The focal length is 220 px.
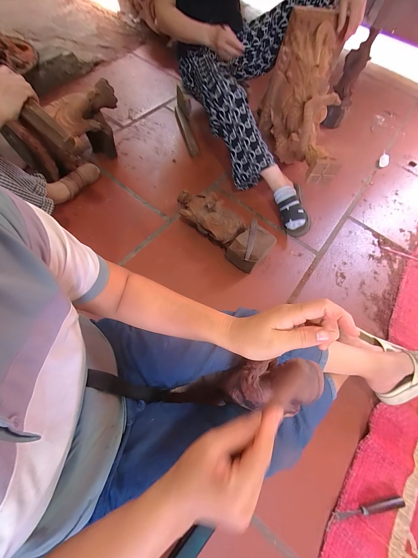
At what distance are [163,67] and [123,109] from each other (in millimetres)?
460

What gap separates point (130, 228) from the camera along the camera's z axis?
786mm

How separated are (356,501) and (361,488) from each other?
0.03m

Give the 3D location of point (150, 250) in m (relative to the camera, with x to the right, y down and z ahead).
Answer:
(-0.206, -0.100, 0.780)

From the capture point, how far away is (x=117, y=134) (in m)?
0.99

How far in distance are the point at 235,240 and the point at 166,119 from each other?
30.87 inches

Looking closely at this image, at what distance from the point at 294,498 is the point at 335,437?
0.18 m

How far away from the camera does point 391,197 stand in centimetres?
98.7

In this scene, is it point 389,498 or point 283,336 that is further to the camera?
point 389,498

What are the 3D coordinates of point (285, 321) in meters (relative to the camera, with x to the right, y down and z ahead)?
(0.083, 0.046, 0.239)

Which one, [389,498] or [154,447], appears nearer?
[154,447]

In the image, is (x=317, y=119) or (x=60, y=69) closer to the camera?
(x=317, y=119)

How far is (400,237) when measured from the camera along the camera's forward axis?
90.7cm

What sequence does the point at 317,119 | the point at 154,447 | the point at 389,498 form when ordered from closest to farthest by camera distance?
the point at 154,447 < the point at 389,498 < the point at 317,119

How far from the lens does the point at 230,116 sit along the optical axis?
29.59 inches

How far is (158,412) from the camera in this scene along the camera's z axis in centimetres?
42.2

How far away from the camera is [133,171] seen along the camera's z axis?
92.5 centimetres

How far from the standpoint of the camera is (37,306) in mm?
215

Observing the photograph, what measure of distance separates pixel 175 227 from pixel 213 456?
71.6cm

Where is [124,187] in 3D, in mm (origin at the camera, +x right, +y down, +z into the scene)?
(-333, -361, 874)

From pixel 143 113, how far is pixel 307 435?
1.39 metres

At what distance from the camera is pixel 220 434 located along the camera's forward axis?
226 mm

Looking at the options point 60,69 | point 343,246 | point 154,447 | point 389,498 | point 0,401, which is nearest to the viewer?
point 0,401
